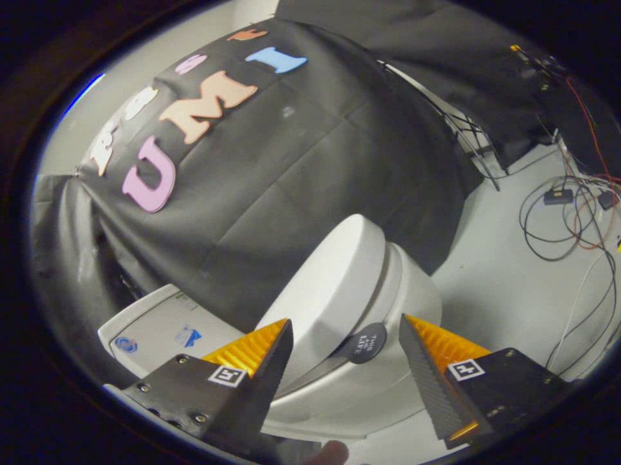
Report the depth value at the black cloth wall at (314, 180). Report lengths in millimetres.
687 mm.
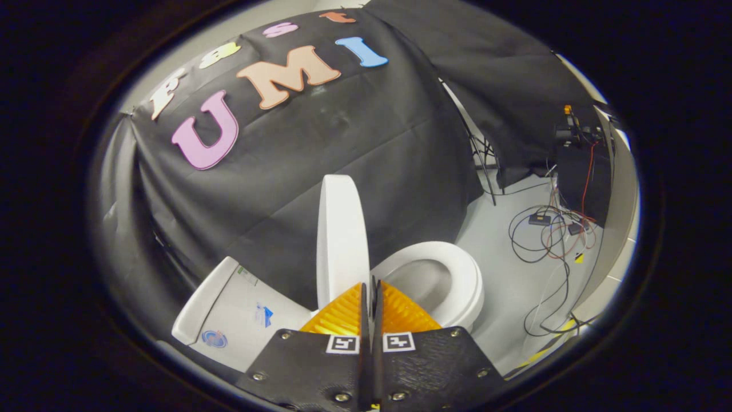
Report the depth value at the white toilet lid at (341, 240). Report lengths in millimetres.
145 mm.
